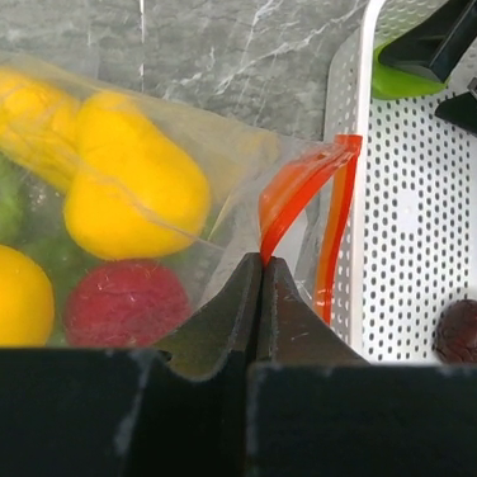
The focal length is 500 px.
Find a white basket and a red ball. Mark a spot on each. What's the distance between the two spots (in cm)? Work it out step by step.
White basket: pixel (457, 218), depth ≈ 49.2 cm
Red ball: pixel (127, 303), depth ≈ 25.6 cm
Difference in the image plane ≈ 25.4 cm
Depth difference = 49.2 − 25.6 = 23.6 cm
Straight-line distance = √(difference in the image plane² + depth difference²) = √(25.4² + 23.6²) = 34.7 cm
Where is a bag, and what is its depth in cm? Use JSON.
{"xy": [67, 211], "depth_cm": 25.4}
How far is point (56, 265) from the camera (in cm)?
26.9
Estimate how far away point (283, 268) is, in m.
0.132
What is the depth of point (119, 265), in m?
0.262
